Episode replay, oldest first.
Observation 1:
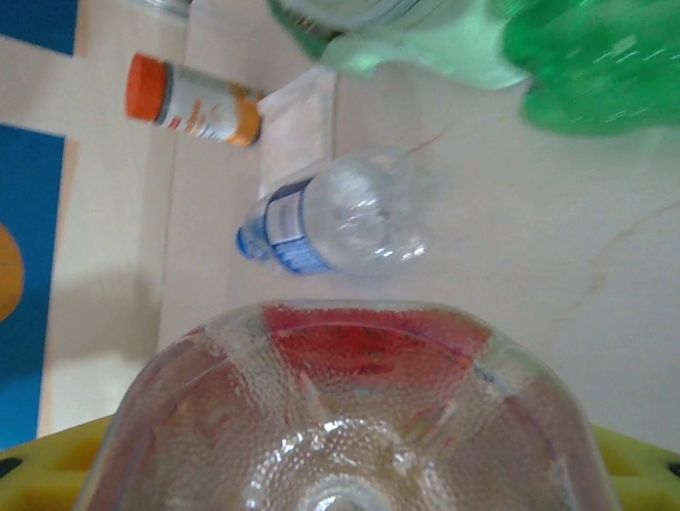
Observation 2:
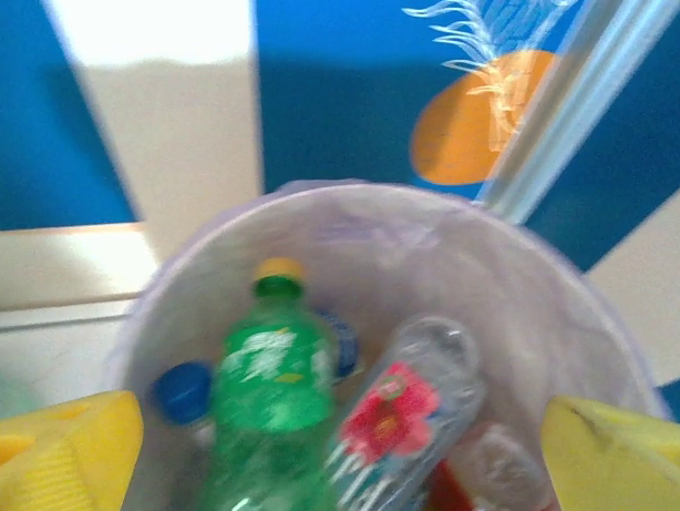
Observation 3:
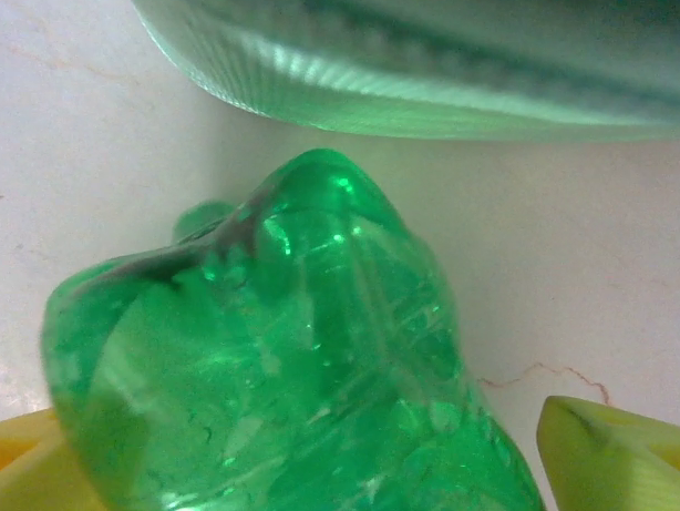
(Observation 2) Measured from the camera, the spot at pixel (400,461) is 22.0 cm away.
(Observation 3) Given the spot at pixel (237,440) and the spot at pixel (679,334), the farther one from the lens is the spot at pixel (679,334).
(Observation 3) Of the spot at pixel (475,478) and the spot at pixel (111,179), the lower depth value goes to the spot at pixel (475,478).
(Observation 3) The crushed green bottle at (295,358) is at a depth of 6.4 cm.
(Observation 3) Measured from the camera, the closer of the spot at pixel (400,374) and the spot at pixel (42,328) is the spot at pixel (400,374).
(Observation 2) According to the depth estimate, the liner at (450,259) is 30.8 cm from the camera.
